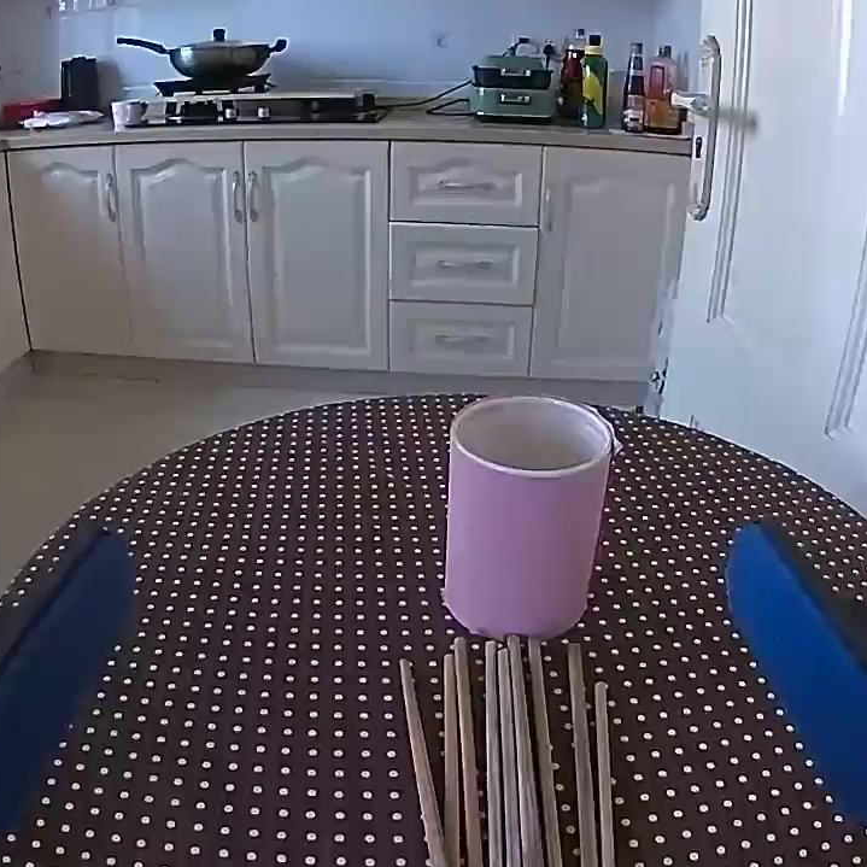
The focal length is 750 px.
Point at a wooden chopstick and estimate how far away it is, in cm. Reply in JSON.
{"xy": [415, 732], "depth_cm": 29.8}
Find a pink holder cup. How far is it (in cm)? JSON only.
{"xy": [496, 514], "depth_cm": 33.7}
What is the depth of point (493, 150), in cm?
189.0
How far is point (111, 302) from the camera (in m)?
2.12
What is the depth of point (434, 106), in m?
2.28
